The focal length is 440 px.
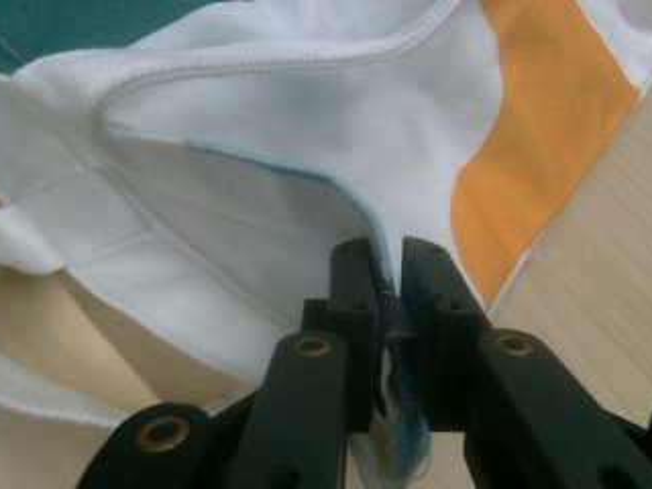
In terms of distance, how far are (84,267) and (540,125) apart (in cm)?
20.6

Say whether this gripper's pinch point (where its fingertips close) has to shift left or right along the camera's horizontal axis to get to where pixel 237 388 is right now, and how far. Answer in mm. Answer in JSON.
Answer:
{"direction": "left", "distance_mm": 36}

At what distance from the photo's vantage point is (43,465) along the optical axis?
0.111 metres

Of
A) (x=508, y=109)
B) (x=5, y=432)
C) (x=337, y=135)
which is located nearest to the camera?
(x=5, y=432)

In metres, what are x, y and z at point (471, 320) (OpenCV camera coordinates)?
(0.024, 0.013, 0.073)

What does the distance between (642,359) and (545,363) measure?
16.0 centimetres

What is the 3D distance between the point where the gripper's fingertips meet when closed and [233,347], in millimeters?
43

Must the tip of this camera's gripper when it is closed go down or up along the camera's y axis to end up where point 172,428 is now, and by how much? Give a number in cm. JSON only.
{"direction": "down", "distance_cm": 1.8}

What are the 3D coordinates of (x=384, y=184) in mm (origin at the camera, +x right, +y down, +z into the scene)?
(23, -23, 172)

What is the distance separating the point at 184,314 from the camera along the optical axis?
117mm

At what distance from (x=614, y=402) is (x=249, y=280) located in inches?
5.95

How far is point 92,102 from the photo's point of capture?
0.376 feet

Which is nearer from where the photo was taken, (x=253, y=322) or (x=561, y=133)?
(x=253, y=322)

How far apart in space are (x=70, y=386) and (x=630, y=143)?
0.919 ft

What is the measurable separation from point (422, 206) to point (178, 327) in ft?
0.341

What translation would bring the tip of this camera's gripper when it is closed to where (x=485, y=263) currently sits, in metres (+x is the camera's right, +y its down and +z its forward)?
(0.051, 0.001, 0.063)

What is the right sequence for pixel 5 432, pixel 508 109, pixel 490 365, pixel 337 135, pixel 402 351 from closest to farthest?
pixel 490 365 < pixel 402 351 < pixel 5 432 < pixel 337 135 < pixel 508 109

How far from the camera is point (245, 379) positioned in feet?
0.372

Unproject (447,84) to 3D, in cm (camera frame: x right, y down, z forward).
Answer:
(5.6, -7.3, 20.0)

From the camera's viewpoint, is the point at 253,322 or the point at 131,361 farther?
the point at 253,322

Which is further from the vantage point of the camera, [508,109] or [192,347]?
[508,109]

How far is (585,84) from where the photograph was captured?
0.239m

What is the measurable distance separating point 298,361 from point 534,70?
22.5 centimetres

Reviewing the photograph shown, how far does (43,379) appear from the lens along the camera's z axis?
10.0 centimetres

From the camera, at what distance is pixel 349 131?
0.565ft

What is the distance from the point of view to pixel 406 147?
18.2 centimetres

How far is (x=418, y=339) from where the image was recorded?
82mm
